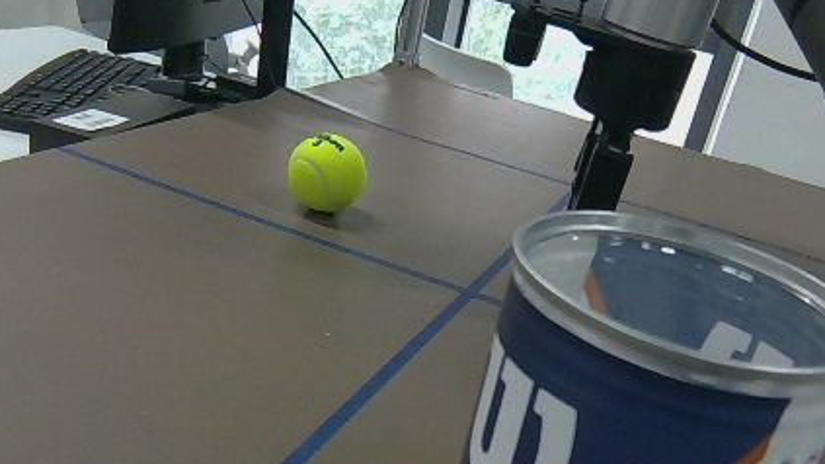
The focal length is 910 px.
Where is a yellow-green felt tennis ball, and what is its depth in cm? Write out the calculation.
Pixel: (326, 164)
Edge pixels: (327, 133), (327, 211)
Size in pixels = 211 - 133 = 78 px
True size ~ 6.6 cm
Distance from the camera = focal length * true size / size in pixels = 910 * 6.6 / 78 = 77.0 cm
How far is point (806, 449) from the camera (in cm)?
17.3
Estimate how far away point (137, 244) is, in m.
0.66
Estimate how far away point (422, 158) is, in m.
1.01
